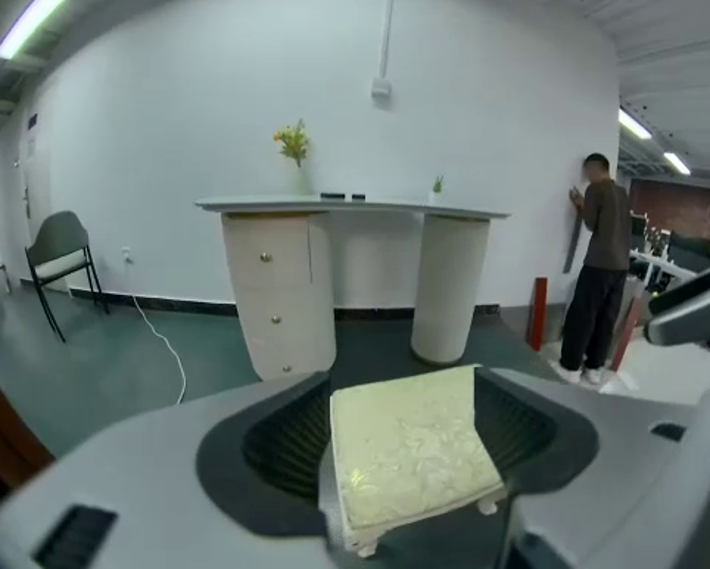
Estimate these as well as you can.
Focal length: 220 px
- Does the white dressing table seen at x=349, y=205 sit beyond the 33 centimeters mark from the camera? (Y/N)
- Y
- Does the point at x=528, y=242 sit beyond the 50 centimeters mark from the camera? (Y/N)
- Y
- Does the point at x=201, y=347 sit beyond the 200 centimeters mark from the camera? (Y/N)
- N
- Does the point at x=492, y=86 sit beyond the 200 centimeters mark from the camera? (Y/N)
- N
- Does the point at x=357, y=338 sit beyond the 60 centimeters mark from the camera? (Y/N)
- Y
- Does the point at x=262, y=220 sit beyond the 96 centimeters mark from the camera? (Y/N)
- N
